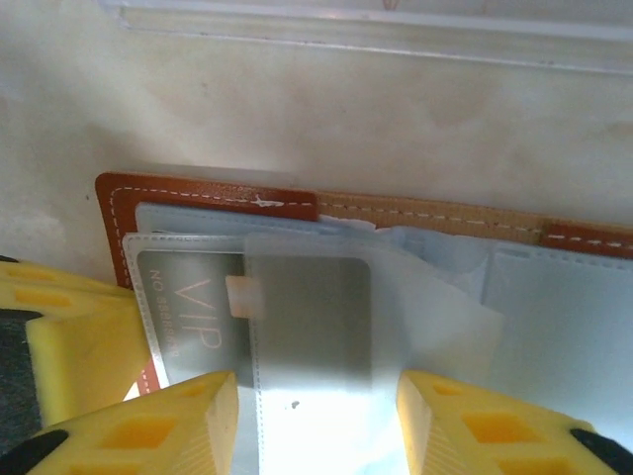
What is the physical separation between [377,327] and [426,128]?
42 millimetres

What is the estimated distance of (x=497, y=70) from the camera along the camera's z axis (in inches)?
2.68

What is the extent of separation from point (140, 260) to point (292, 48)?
5.8cm

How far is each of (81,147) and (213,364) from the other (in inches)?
2.54

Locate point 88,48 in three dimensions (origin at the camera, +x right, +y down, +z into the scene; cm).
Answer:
(-5.1, -4.3, 8.7)

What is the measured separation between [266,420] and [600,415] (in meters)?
0.079

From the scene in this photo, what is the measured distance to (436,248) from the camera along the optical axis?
7.9 centimetres

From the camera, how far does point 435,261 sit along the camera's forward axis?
0.259 ft

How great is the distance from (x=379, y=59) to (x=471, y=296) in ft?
0.165

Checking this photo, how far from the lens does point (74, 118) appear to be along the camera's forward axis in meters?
0.095

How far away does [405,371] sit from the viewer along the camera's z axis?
8.9cm

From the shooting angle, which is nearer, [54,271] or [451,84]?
[451,84]

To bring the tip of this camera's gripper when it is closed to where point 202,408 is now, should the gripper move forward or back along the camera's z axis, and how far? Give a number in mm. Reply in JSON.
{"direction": "back", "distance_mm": 22}

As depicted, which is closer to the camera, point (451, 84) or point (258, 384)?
point (451, 84)

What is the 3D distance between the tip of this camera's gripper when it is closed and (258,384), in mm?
16

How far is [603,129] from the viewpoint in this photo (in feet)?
0.221

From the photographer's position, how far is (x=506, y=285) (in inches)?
3.13

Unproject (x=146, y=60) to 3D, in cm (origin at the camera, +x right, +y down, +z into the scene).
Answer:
(-3.7, -4.0, 8.4)

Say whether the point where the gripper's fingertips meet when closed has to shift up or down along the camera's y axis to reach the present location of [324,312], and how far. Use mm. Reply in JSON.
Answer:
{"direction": "up", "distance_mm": 20}

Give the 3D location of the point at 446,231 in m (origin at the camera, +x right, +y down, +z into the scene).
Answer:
(0.027, -0.002, 0.080)

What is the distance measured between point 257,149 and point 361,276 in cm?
3.6

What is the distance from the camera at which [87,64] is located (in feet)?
0.290

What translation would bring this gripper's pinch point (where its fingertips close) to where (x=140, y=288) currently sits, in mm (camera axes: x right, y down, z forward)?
(-44, -24, 2)

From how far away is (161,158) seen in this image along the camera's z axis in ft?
0.305
